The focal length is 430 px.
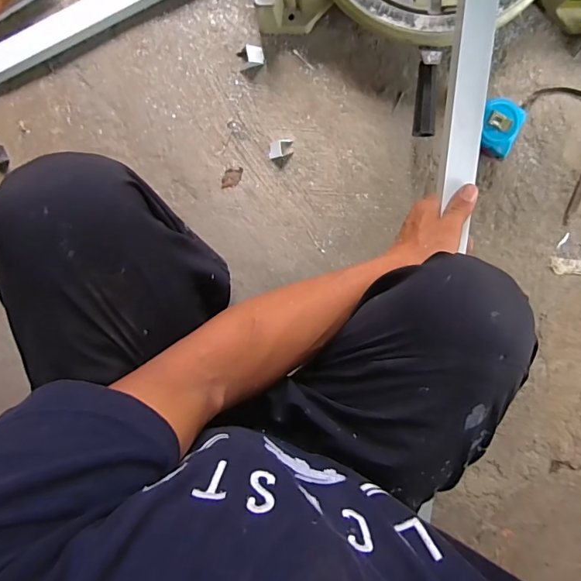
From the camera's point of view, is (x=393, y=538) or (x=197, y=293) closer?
(x=393, y=538)

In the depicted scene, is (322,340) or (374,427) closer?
(374,427)

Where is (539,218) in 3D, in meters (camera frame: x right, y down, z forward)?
(0.378, -0.109, 0.642)

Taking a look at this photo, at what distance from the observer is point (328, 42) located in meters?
0.615

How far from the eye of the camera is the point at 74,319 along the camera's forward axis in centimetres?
32.5

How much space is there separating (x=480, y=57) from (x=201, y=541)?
48.2 cm

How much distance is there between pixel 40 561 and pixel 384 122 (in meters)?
0.619

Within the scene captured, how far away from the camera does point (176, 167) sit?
66.0 centimetres

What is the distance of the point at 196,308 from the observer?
406 mm

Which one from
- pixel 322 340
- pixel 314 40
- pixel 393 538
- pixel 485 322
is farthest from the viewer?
pixel 314 40

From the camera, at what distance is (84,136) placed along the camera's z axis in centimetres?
65.7

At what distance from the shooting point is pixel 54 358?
1.129 ft

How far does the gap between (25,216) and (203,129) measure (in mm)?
398

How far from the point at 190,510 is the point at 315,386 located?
21.5cm

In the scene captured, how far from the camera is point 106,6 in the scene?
62.4cm

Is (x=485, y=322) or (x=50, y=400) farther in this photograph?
(x=485, y=322)

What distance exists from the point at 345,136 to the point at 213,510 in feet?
1.789

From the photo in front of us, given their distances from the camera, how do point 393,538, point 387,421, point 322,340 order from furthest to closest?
point 322,340 > point 387,421 > point 393,538

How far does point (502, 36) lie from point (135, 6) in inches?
20.56

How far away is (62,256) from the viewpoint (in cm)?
30.5

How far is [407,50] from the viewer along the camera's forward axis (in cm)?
60.8

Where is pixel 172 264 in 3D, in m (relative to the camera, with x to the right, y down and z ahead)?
(-0.098, -0.022, 0.366)

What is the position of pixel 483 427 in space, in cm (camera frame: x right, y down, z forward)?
(15.5, 10.9, 34.3)
